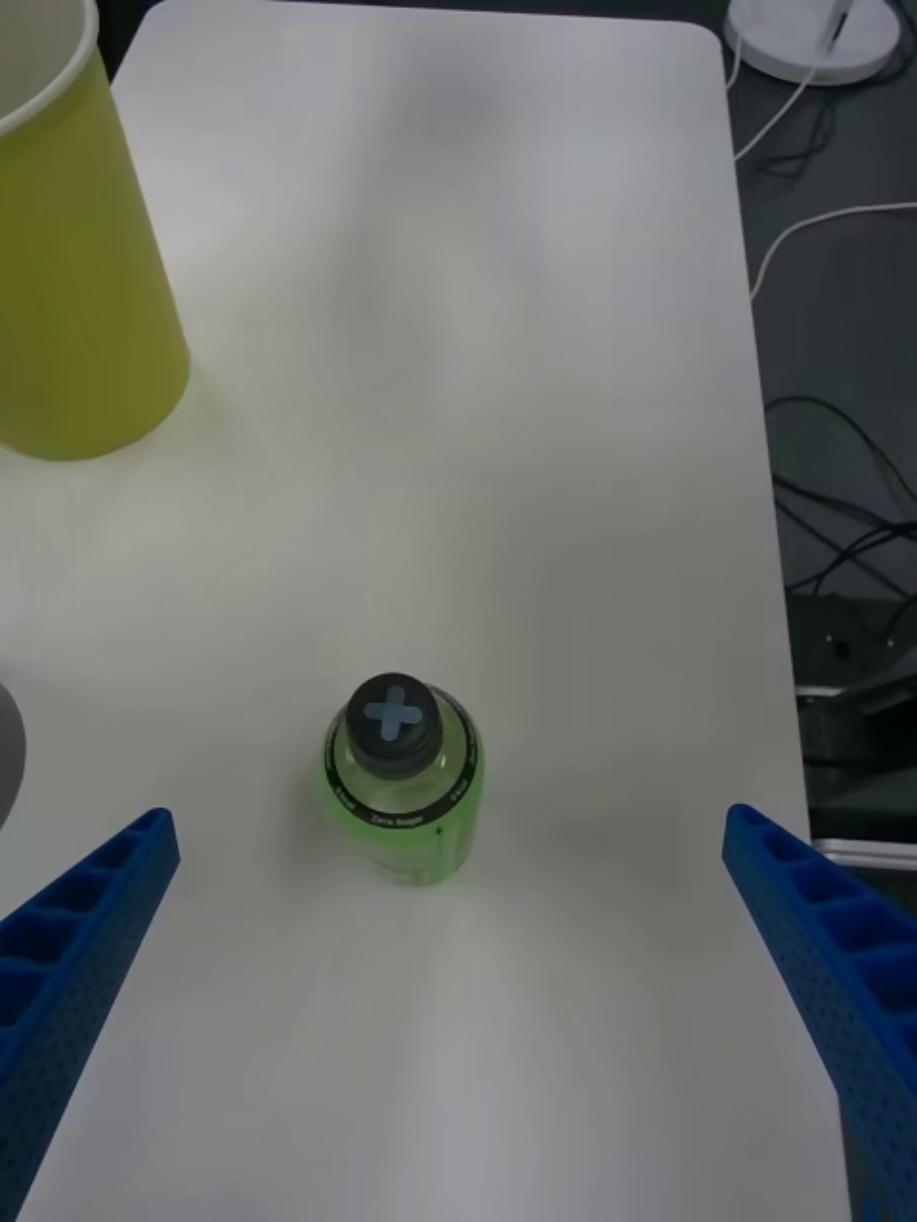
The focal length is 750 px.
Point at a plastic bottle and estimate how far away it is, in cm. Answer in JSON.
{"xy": [402, 774], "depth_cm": 24.3}
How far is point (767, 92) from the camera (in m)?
2.064
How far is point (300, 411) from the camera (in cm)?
55.8
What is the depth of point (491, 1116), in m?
0.361
